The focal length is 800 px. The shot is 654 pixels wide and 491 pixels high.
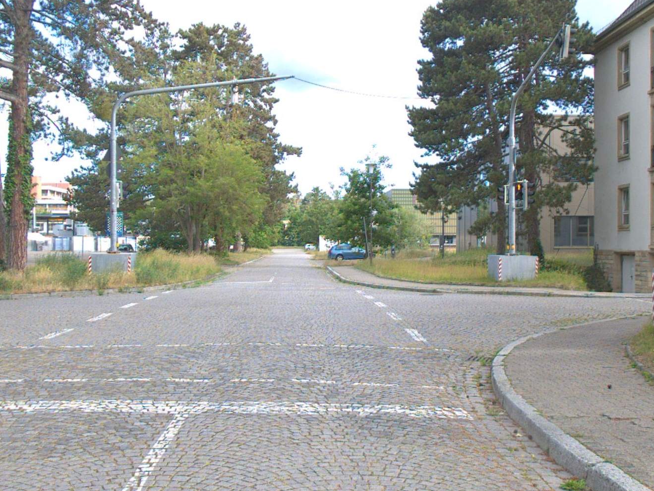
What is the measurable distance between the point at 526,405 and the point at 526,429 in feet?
1.50

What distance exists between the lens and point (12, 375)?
9333 mm

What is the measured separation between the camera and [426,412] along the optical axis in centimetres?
759

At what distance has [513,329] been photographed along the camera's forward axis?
48.8ft

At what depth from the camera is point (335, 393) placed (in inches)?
331

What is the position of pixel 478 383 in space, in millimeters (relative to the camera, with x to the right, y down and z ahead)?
(1772, 1537, 9407)

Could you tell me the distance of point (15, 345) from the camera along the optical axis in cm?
1223

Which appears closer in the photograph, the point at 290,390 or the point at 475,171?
the point at 290,390

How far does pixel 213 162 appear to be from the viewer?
57883 millimetres

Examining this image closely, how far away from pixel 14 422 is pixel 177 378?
2236 mm

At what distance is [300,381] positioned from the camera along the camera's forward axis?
8.95m

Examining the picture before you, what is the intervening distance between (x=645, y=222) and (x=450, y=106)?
1100 cm

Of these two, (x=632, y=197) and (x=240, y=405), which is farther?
(x=632, y=197)

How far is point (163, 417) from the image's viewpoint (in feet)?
23.4

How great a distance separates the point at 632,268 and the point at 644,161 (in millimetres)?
5526

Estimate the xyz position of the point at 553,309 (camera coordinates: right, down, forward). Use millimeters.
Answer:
(5245, 1397, 18584)

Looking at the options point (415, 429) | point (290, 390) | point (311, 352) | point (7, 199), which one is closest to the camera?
point (415, 429)

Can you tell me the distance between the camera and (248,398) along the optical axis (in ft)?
26.7

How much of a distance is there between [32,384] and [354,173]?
47.4m

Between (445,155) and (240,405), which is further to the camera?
(445,155)

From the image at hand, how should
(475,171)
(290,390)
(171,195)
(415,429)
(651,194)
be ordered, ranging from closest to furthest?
(415,429), (290,390), (651,194), (475,171), (171,195)

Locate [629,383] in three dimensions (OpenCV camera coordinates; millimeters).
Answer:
(3197, 1384, 8498)

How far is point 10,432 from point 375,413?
10.4ft
